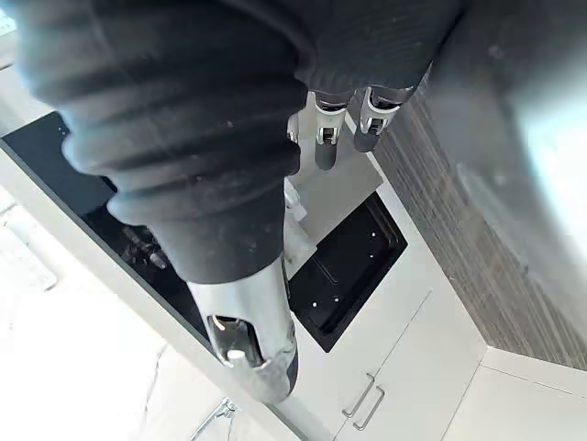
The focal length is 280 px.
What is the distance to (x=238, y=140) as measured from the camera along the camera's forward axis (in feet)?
0.175

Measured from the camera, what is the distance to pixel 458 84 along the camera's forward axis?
0.278 feet

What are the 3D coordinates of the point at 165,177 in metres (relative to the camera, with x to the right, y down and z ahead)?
(-0.023, -0.010, 0.053)

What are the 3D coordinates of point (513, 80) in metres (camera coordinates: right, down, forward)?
(0.060, -0.040, 0.073)

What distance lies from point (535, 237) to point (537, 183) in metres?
0.017

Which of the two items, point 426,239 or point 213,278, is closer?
point 213,278

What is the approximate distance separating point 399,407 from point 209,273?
1.063 metres

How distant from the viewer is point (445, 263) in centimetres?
91.3

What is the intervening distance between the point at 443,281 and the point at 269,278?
3.659 feet

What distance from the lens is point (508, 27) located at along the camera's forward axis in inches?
2.69

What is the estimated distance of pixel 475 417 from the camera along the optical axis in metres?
0.913

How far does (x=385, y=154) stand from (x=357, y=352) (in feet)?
1.940

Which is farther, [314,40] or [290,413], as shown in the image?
[290,413]

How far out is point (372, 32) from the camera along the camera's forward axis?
7.0cm

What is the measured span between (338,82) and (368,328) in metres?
0.885

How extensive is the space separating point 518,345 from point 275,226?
47.78 inches

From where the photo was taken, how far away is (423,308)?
97.9 centimetres

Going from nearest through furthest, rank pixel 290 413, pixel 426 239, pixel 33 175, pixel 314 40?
1. pixel 314 40
2. pixel 33 175
3. pixel 290 413
4. pixel 426 239

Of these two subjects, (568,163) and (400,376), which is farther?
(400,376)

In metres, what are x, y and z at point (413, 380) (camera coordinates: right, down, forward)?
(0.420, 0.503, 0.932)

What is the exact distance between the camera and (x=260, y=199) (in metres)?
0.061

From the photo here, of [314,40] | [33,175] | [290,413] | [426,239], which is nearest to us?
[314,40]

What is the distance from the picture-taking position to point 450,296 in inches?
40.74
